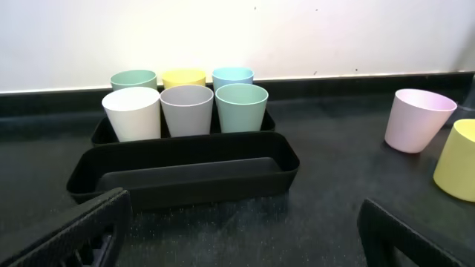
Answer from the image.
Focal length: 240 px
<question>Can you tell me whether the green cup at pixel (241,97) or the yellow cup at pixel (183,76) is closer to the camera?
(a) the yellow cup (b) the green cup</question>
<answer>b</answer>
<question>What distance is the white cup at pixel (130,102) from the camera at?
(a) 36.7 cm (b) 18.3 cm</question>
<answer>a</answer>
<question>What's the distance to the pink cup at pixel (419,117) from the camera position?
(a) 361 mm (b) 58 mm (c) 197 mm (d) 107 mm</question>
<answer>a</answer>
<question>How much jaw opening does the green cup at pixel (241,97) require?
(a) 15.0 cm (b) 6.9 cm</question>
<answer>b</answer>
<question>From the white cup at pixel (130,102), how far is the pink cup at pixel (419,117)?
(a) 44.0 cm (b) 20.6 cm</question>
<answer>a</answer>
